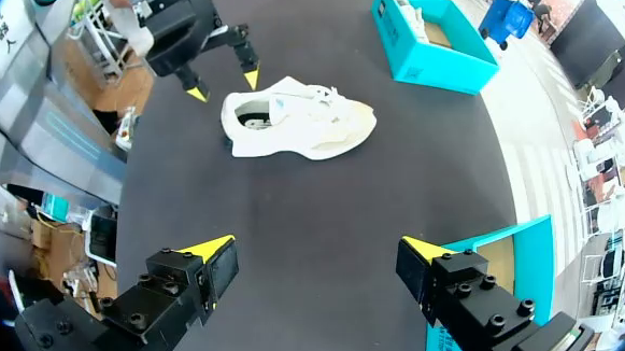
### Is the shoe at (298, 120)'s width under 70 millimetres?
no

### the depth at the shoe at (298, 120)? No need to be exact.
It's 35 centimetres away.

